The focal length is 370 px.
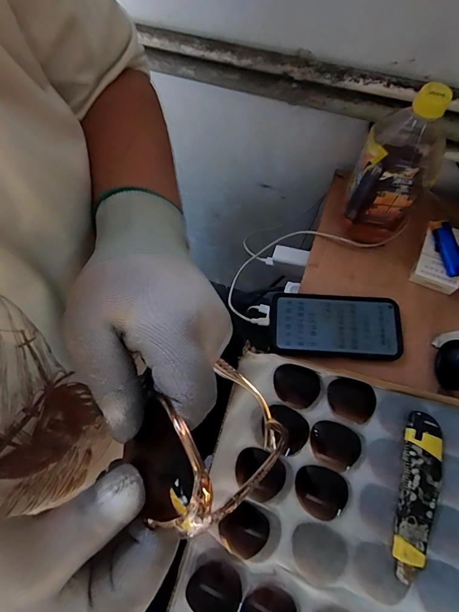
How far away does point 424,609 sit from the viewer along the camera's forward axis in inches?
13.93

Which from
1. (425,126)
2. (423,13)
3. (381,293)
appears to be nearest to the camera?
(423,13)

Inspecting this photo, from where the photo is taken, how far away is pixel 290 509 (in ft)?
1.258

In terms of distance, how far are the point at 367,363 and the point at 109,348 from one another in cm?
37.4

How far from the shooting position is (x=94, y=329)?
17.8cm

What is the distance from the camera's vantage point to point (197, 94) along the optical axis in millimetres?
571

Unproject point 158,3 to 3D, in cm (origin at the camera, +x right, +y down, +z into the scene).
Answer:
(-8.9, -38.3, 46.4)

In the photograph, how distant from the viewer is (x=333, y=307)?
0.483m

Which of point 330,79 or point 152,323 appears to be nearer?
point 152,323

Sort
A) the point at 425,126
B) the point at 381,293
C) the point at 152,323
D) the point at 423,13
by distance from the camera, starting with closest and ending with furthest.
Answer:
the point at 152,323 < the point at 423,13 < the point at 425,126 < the point at 381,293

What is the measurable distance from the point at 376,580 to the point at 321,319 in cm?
27.9

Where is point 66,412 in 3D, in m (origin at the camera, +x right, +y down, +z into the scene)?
(-0.112, 0.074, 0.252)

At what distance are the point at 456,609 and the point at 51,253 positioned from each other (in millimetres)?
473

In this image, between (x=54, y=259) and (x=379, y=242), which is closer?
(x=54, y=259)

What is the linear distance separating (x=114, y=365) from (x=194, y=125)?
0.566 meters

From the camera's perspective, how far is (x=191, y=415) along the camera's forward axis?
0.168 metres

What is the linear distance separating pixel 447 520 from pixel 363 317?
0.236 m

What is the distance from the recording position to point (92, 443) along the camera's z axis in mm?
268

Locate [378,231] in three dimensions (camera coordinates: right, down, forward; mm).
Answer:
(202, -101, 495)

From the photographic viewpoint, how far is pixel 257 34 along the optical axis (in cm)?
46.8

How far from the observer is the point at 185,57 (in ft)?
1.612

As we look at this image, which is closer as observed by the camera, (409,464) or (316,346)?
(409,464)

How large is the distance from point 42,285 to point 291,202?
0.580 meters
